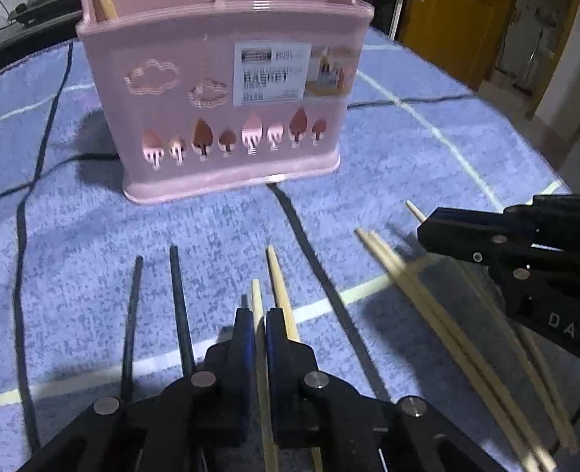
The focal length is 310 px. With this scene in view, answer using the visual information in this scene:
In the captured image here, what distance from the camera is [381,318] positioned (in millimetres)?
149

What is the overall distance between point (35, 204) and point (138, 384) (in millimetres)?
139

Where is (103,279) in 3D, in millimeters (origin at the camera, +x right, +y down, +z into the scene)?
(-95, 23, 139)

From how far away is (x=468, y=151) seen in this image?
248 mm

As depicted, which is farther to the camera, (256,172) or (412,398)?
(256,172)

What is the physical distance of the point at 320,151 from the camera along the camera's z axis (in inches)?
7.74

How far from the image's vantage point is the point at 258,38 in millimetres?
121

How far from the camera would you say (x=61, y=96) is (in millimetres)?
244

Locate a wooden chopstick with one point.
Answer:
(257, 303)

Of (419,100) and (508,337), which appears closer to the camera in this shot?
(508,337)

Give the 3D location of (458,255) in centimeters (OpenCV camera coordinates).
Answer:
(8.2, 0.9, 13.6)

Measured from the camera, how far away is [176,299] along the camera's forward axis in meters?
0.140

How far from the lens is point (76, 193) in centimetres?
16.6

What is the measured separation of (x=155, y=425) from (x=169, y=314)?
0.082 meters

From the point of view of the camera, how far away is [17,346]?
0.107 meters

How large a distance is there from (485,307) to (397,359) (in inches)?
2.76

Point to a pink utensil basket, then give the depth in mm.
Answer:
[224,94], 141 mm

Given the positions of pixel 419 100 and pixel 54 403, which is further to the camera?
pixel 419 100

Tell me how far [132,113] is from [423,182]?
192 millimetres
